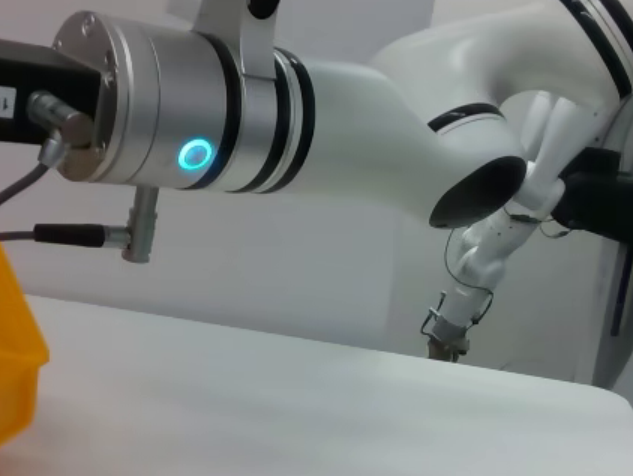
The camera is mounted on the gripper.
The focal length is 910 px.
From where the picture was taken, the spot at (11, 404) is about 0.435 m away.
Ranking the spot at (609, 200) and the spot at (492, 329) by depth, the farther comes out as the spot at (492, 329).
The spot at (371, 464) appears at a camera distance of 0.533 m.
The distance separating the spot at (566, 314) and the spot at (492, 329) is roughly 0.206 m.
The depth at the spot at (344, 412) is 0.615 m.
Ranking the spot at (342, 434) and the spot at (566, 314) by depth, the farther comes out as the spot at (566, 314).
